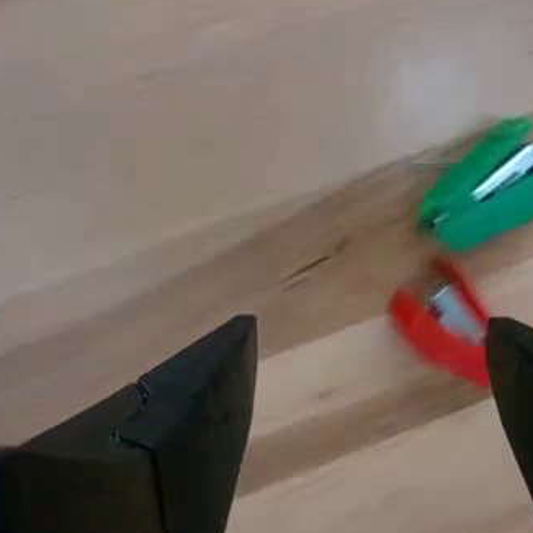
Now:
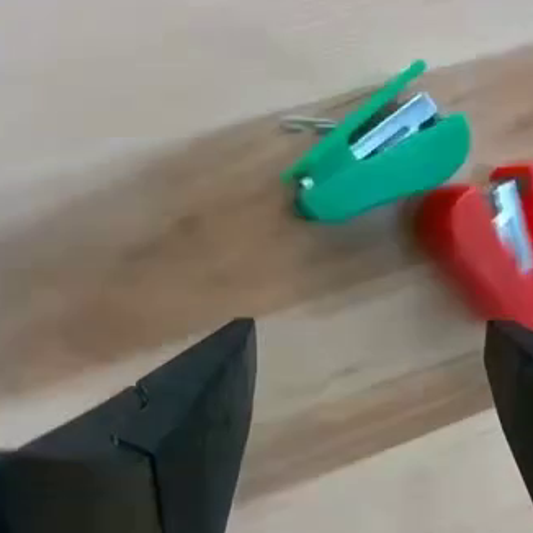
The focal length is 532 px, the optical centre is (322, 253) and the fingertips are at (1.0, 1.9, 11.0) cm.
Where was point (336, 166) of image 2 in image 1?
[462, 207]
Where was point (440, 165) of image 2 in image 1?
out of view
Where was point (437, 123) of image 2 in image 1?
out of view
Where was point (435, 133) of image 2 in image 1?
out of view
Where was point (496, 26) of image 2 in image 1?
out of view
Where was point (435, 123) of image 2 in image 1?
out of view
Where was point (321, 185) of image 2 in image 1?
[450, 222]
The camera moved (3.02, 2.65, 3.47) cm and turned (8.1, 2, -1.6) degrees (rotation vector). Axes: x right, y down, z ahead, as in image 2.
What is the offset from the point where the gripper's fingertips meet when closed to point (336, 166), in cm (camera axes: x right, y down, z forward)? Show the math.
Match in image 1: (462, 207)
Lens distortion: small
Without the rotation = (462, 207) rotated by (-8.1, -2, 1.6) degrees = (442, 286)
Shift in y = 286 - 166 = 120 px
Pixels from centre = 286 - 253 = 33 px
Depth = (focal length * move down - pixels from centre * move ahead) / shift = (532 * 2.65 - 33 * 3.47) / 120 = (1409.8 - 114.51) / 120 = 1295.29 / 120 = 10.8 cm
Right of the camera = (x - centre x) * depth / focal length = (336 - 322) * 10.8 / 532 = 0.3 cm
Down from the camera = (y - centre y) * depth / focal length = (166 - 253) * 10.8 / 532 = -1.8 cm
From the fingertips = (right, down, depth) - fingertips = (0.3, -1.8, 10.8) - (1.0, 1.9, 11.0) = (-0.7, -3.7, -0.2) cm
If I closed now, would that point be between the fingertips? no
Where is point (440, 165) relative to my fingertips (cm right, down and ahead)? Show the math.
Match in image 1: out of view, so can't triangulate
Depth by eye: about 11.3 cm
Right of the camera = (x - centre x) * depth / focal length = (440 - 322) * 11.3 / 532 = 2.5 cm
Down from the camera = (y - centre y) * depth / focal length = (165 - 253) * 11.3 / 532 = -1.9 cm
From the fingertips = (right, down, depth) - fingertips = (2.5, -1.9, 11.3) - (1.0, 1.9, 11.0) = (1.5, -3.8, 0.3) cm
If I closed now, would that point be between the fingertips? no
